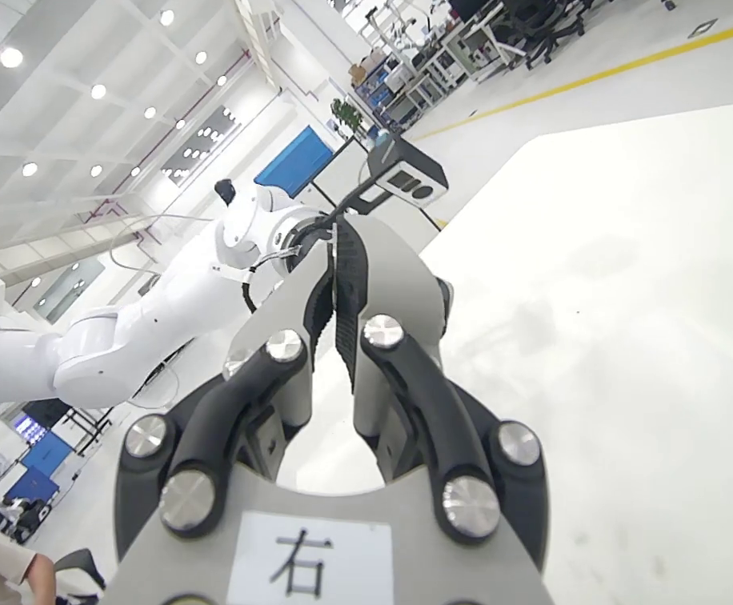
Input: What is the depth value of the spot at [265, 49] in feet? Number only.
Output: 17.4
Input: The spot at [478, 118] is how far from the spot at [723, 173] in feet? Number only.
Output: 14.1
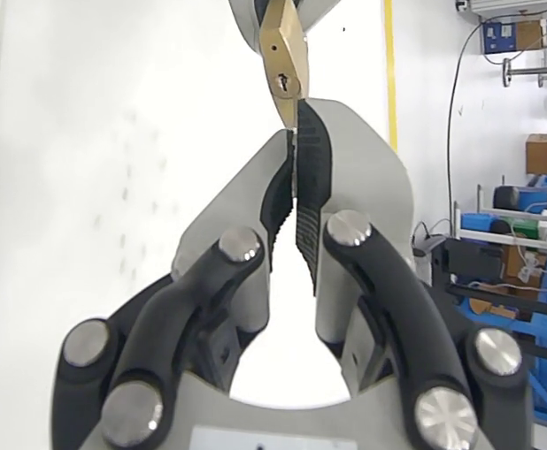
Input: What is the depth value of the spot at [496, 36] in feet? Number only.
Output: 11.1
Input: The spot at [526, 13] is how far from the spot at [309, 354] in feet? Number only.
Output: 11.7
